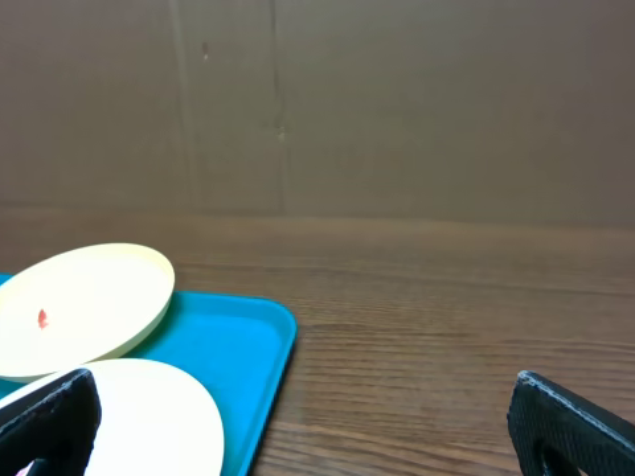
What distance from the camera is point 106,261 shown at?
464 mm

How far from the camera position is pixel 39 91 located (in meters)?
0.637

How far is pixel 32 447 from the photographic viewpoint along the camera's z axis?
0.071 m

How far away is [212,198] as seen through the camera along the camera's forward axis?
0.657m

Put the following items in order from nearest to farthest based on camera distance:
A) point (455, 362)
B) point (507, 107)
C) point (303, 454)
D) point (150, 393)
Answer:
1. point (303, 454)
2. point (150, 393)
3. point (455, 362)
4. point (507, 107)

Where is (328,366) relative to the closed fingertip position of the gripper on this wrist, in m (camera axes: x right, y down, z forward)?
(0.013, 0.071, 0.257)

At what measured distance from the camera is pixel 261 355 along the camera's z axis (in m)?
0.364

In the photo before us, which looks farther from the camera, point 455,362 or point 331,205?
point 331,205

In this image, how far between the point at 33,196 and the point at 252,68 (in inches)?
17.94

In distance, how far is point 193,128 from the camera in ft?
2.022

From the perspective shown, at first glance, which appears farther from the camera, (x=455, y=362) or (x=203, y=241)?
(x=203, y=241)

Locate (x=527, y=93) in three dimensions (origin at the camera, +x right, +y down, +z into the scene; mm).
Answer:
(252, -175, 523)

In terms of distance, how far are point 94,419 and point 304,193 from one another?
1.787ft

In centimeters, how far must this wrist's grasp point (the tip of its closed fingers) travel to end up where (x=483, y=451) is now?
23.9

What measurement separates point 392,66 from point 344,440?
436 mm

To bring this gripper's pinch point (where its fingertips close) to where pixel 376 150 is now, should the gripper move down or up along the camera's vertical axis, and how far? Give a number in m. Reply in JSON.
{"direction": "up", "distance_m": 0.153}

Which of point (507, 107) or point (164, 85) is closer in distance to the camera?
point (507, 107)

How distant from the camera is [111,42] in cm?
58.7

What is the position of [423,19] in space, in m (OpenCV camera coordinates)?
(0.126, -0.259, 0.510)

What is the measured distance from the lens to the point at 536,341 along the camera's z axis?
372 mm

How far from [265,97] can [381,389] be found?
41.4 centimetres

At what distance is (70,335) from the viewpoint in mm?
386

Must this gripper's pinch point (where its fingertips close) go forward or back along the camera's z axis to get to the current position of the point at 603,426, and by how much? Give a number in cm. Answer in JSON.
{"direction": "back", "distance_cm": 2.6}

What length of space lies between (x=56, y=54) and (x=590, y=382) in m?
0.753

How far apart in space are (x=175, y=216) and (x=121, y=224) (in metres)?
0.079

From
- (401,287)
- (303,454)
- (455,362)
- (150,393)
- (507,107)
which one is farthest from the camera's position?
(507,107)

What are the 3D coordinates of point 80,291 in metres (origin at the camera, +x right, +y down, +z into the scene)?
(-0.249, 0.056, 0.440)
